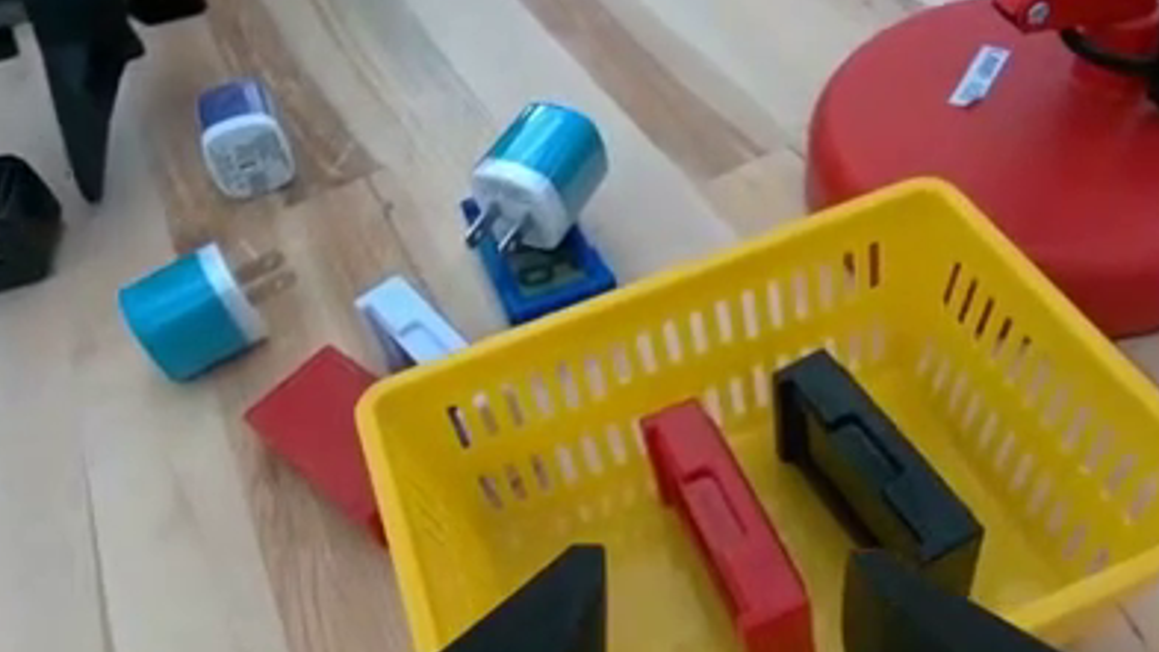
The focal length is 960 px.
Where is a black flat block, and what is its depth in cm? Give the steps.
Location: (877, 479)
Opposite edges: (780, 373), (968, 589)
Size in pixels = sqrt((968 - 780)^2 + (589 - 373)^2) = 286 px
Actual size: about 6.5 cm
Distance from the camera = focal length * actual size / size in pixels = 960 * 6.5 / 286 = 21.8 cm
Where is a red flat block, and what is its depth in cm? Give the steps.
Location: (724, 538)
Opposite edges: (706, 556), (770, 526)
Size in pixels = sqrt((770 - 706)^2 + (556 - 526)^2) = 71 px
Actual size: about 1.5 cm
Distance from the camera = focal length * actual size / size in pixels = 960 * 1.5 / 71 = 20.3 cm
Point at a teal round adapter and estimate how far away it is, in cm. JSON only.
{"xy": [541, 175], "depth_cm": 28.8}
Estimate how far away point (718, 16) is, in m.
0.405
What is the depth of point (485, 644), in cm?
7.9
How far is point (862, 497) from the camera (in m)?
0.221
